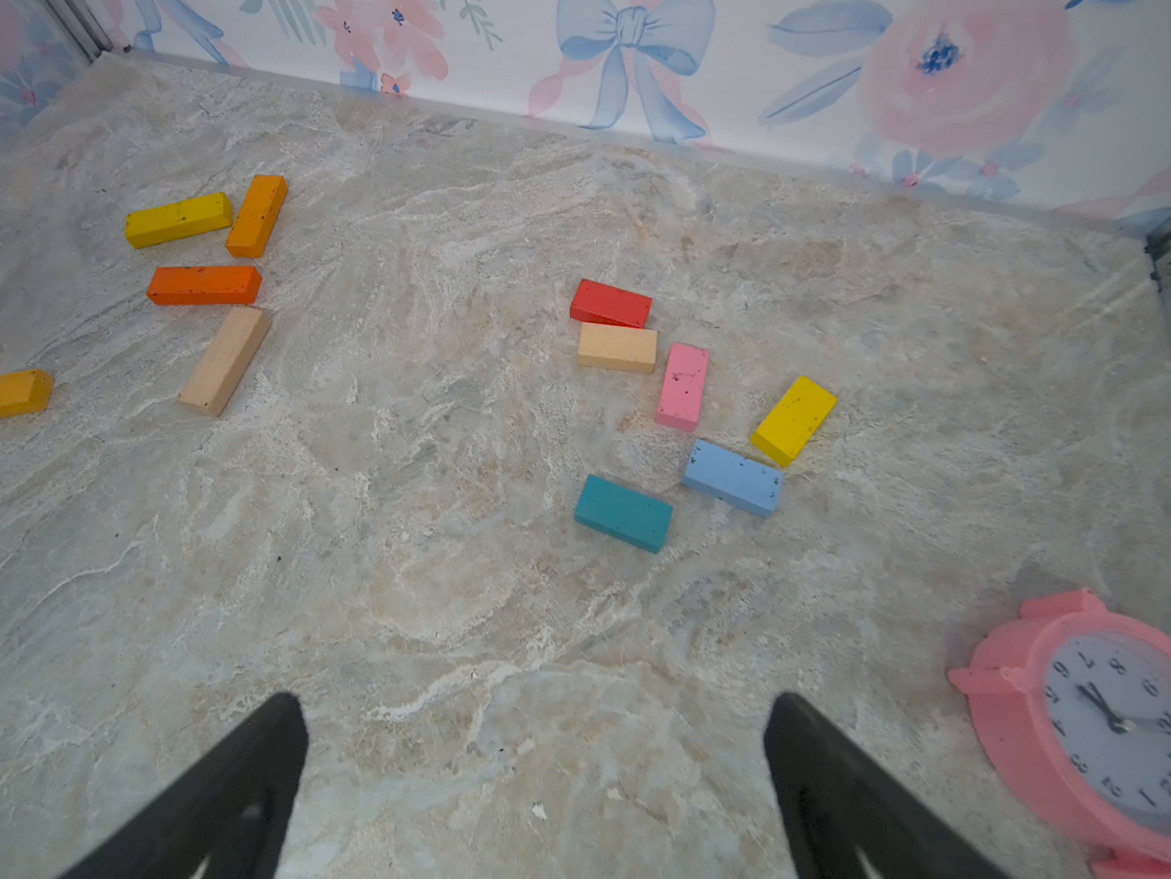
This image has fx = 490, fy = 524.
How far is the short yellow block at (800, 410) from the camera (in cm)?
37.0
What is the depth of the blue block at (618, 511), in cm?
32.0
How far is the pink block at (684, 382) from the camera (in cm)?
38.2
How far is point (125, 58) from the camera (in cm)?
59.8
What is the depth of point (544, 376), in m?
0.390
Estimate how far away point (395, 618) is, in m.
0.318
